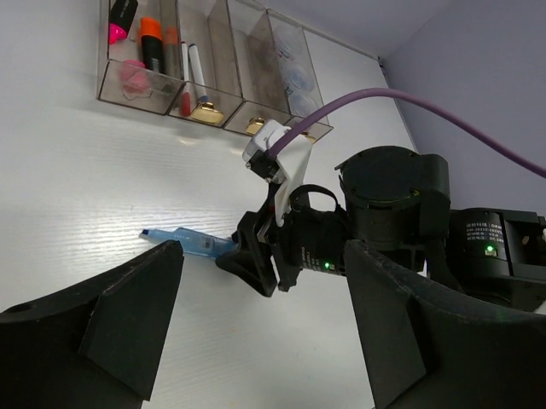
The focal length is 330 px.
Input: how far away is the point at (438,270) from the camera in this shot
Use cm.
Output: 23.1 cm
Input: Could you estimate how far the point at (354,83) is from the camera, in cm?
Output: 75.7 cm
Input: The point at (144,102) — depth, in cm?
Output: 38.9 cm
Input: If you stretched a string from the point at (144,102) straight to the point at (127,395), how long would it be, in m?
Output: 0.361 m
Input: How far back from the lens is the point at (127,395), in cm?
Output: 9.5 cm
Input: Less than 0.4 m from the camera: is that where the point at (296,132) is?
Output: yep
